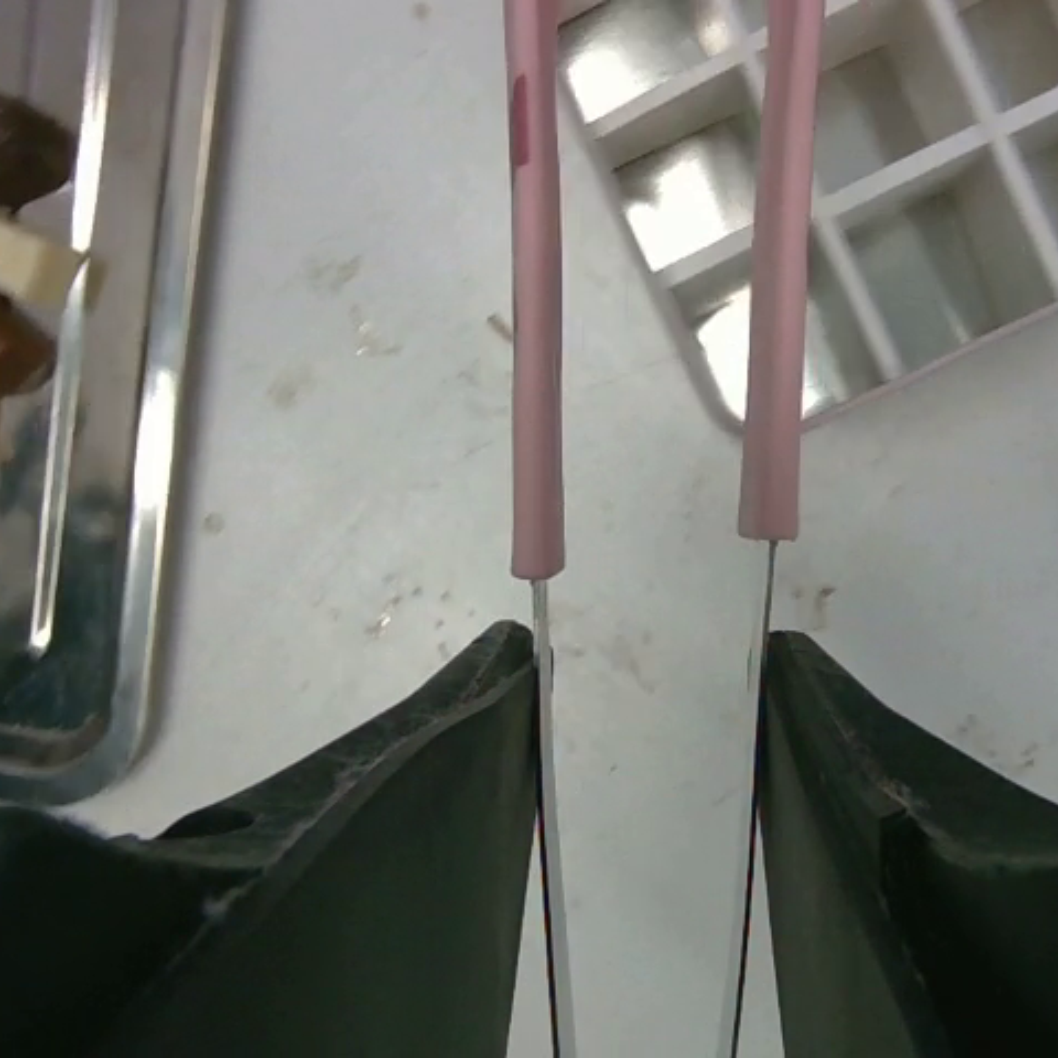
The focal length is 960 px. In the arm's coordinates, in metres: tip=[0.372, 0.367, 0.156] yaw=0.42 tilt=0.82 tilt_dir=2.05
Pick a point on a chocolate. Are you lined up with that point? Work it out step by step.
Chocolate: pixel (14, 144)
Where the gripper would land if lowered vertically: (682, 563)
Gap right in the image ~ -0.197 m
Gap up in the image ~ 0.124 m
Image right, in the arm's axes = (cos(yaw), sin(yaw)) = (cos(0.42), sin(0.42)) = (0.913, 0.408)
Image up, in the arm's axes = (-sin(yaw), cos(yaw)) = (-0.408, 0.913)
Move = gap right * image right + gap up * image up = -0.197 * (0.913, 0.408) + 0.124 * (-0.408, 0.913) = (-0.230, 0.033) m
Target = tip + move = (0.372, 0.367) + (-0.230, 0.033) = (0.142, 0.400) m
Length of the move = sqrt((-0.230)**2 + 0.033**2) = 0.232 m
Lined up (within 0.02 m)? 0.232 >= 0.02, so no
